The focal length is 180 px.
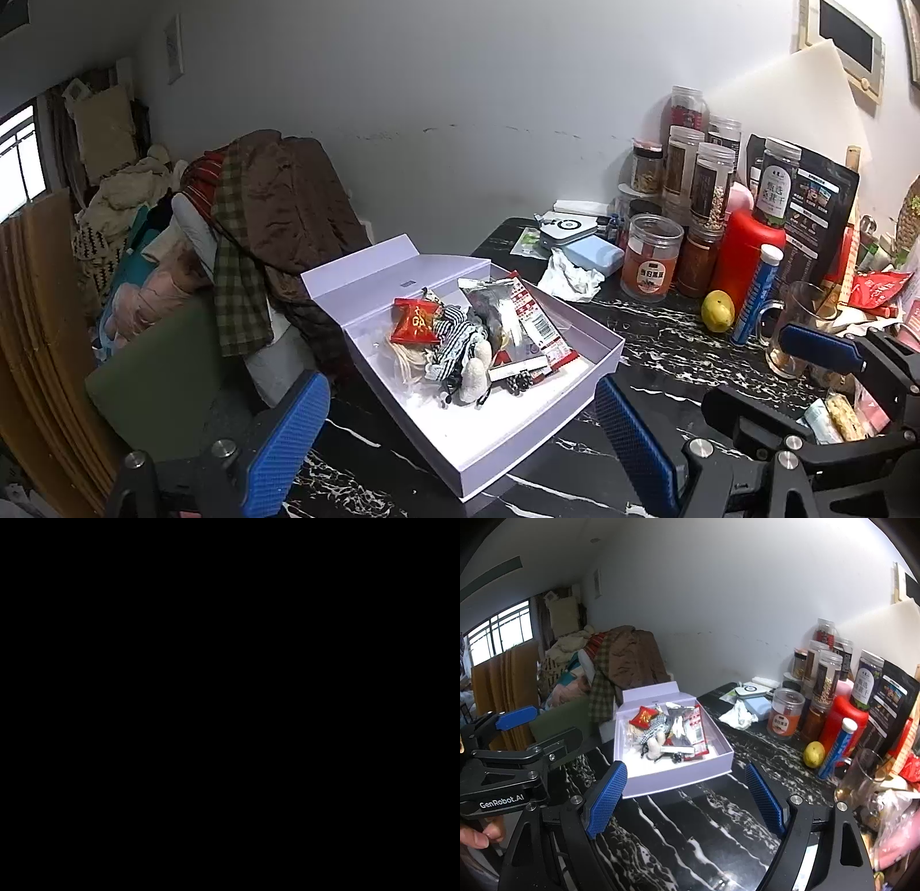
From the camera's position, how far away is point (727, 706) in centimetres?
55.9

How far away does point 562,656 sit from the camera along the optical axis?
158.6 cm

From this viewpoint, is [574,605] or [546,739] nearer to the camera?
[546,739]

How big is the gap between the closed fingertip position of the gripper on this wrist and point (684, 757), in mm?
248

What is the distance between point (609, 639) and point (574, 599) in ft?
8.00

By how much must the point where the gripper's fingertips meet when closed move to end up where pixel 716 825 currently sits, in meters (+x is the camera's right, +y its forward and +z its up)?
(0.047, 0.119, -0.148)

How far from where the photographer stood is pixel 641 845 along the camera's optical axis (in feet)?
0.72

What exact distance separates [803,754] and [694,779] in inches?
9.99

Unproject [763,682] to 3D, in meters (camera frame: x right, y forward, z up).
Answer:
(0.284, 0.614, 0.120)

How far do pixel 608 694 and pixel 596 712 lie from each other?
0.11 metres

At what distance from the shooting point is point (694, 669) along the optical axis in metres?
0.92

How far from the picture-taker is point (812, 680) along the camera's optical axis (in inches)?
14.25

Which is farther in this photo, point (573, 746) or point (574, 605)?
point (574, 605)

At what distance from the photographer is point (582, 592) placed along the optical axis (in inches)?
80.26

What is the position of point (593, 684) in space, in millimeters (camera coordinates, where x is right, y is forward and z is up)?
(-464, 780, 145)

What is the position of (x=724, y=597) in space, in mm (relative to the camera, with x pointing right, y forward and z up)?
(150, 593, 469)

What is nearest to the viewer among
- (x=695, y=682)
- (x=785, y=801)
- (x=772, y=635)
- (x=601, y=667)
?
(x=785, y=801)

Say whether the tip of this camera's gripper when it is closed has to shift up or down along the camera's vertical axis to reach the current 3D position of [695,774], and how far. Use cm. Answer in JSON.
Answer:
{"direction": "down", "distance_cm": 7.7}

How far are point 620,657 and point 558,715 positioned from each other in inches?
21.42

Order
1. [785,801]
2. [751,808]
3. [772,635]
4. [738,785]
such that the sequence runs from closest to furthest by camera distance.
[785,801] → [751,808] → [738,785] → [772,635]

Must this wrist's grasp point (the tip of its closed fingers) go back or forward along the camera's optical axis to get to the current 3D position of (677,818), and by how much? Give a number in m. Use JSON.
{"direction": "forward", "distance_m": 0.135}

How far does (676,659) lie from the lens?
992 mm

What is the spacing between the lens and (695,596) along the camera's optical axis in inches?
27.06

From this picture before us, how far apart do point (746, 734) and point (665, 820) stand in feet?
0.95

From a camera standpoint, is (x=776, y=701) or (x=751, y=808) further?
(x=776, y=701)

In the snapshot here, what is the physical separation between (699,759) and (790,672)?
17.41 inches

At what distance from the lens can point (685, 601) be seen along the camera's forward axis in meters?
0.75
